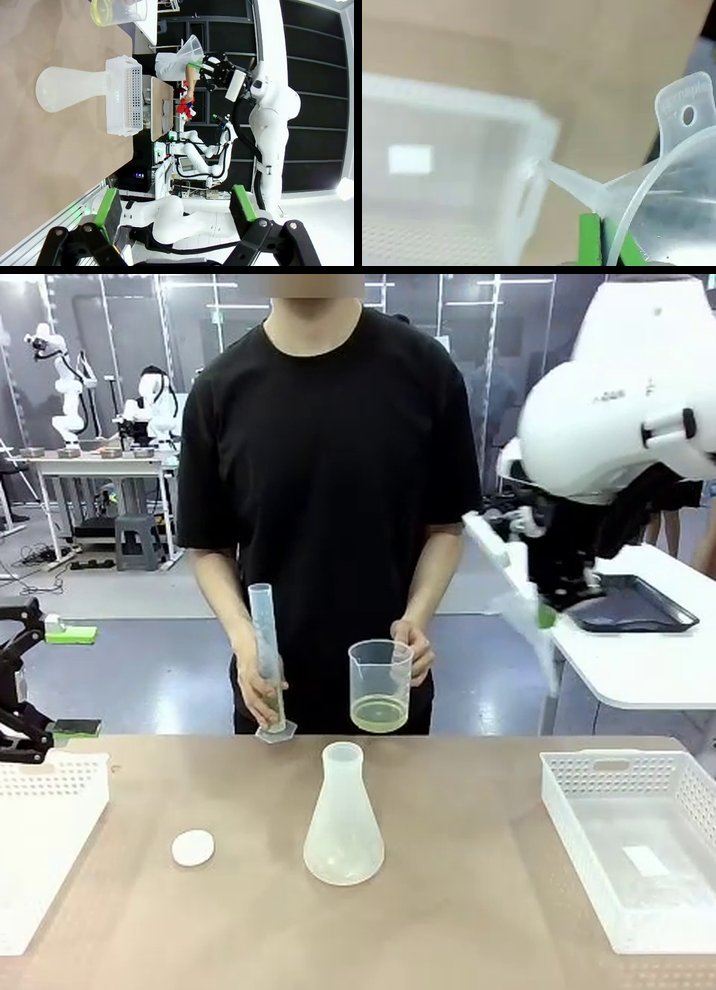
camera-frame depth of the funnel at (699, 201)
6.7 inches
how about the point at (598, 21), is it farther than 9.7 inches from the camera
yes
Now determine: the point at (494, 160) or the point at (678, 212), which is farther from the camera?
the point at (494, 160)
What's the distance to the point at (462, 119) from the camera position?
17.2 inches
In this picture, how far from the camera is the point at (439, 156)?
17.8 inches
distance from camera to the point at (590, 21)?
16.4 inches
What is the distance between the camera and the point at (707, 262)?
6.6 inches
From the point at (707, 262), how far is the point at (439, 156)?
13.7 inches
